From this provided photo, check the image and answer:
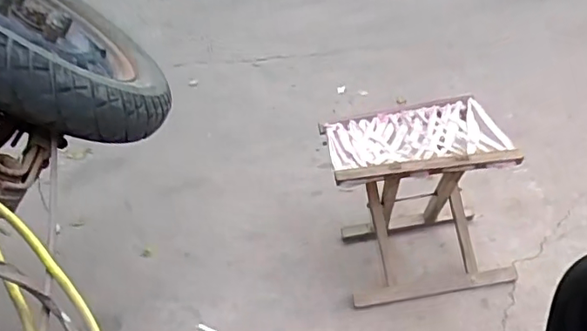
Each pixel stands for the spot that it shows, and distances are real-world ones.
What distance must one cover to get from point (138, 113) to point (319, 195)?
0.80 m

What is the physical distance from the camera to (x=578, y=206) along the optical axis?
1.30 meters

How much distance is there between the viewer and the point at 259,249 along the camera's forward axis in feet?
4.17

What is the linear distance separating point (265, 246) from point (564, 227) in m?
0.65

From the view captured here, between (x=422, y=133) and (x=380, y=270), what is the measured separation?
0.29 m

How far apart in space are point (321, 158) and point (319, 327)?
68.0 centimetres

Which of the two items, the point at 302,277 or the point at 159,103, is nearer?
the point at 159,103

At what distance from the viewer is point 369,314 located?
1065mm

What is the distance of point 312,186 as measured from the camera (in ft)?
5.03

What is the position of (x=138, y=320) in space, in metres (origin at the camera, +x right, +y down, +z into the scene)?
(-0.305, 0.305, 1.117)

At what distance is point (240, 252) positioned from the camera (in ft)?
4.16

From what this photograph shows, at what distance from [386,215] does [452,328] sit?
0.28 metres

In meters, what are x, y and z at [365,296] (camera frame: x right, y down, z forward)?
(0.138, 0.252, 1.091)

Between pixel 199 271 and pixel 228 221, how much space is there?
18.3cm

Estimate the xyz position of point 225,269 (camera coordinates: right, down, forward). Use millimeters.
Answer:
(-149, 227, 1239)

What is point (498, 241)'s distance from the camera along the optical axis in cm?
118.3

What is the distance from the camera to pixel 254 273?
1220 millimetres

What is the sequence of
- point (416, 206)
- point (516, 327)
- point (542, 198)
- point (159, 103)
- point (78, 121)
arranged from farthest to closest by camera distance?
point (542, 198)
point (416, 206)
point (516, 327)
point (159, 103)
point (78, 121)

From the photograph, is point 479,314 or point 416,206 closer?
point 479,314

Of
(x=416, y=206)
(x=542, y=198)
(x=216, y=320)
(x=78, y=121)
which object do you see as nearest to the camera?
(x=78, y=121)

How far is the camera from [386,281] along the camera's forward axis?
1.13 m

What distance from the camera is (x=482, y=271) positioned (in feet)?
3.70
